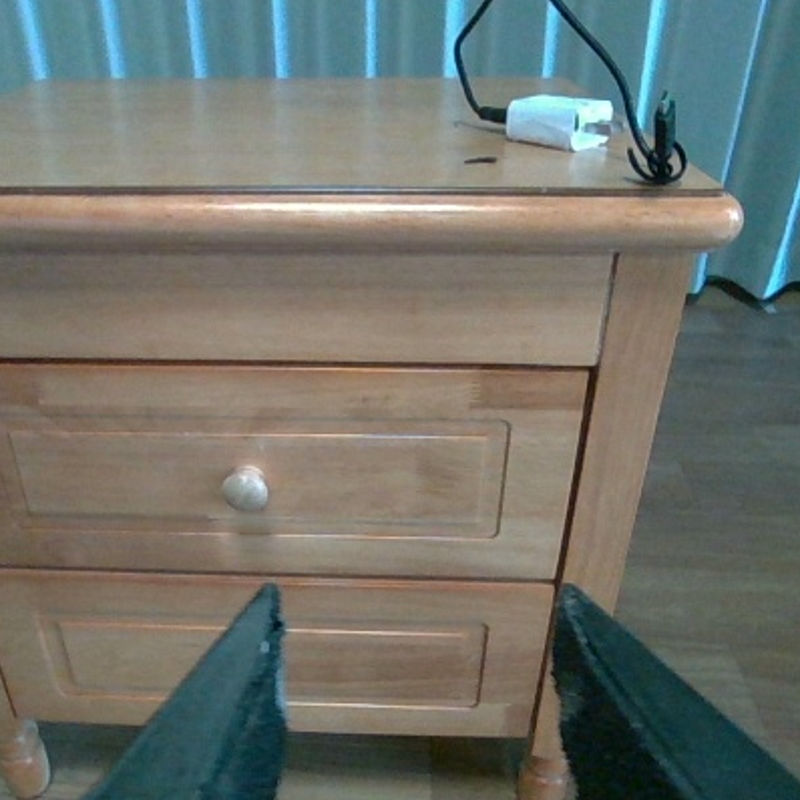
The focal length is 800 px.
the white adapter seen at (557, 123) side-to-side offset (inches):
right 4.4
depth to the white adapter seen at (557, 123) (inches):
17.1
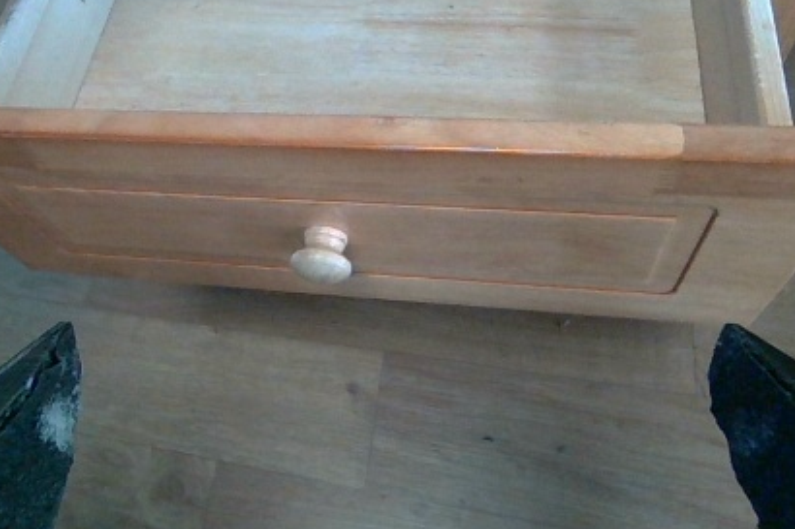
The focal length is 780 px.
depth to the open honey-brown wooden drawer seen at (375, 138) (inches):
10.3
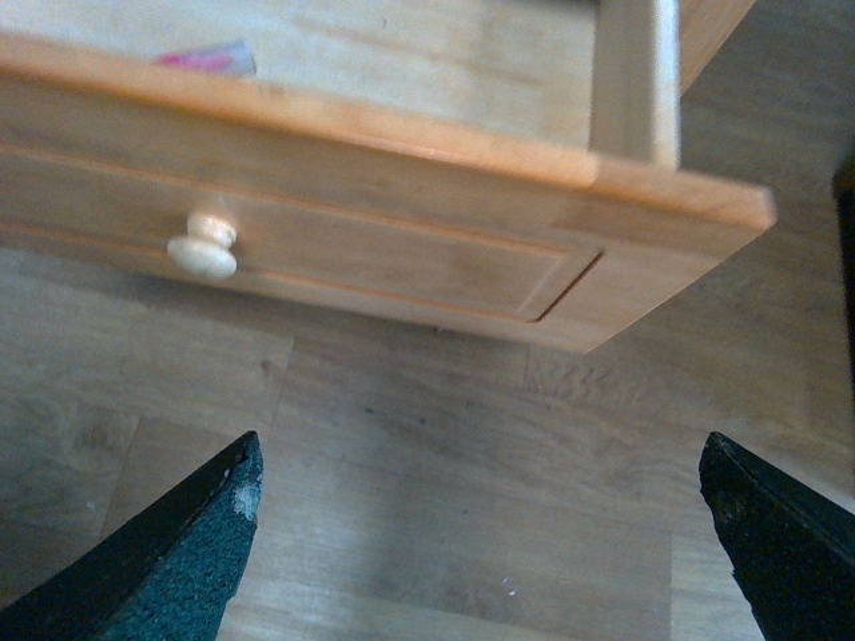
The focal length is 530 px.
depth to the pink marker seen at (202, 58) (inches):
10.6
